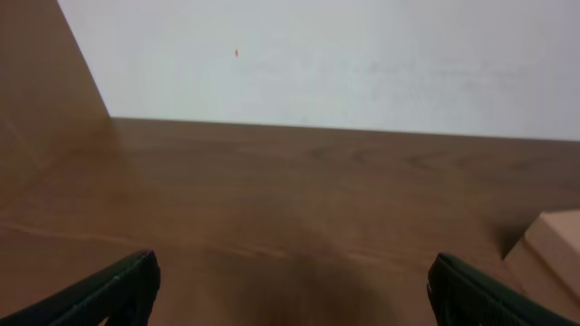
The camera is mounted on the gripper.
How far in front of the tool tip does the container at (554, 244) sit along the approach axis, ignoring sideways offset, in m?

0.188 m

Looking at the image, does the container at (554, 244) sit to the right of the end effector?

yes

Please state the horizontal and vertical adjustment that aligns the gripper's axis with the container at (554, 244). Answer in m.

right 0.299 m; down 0.157 m

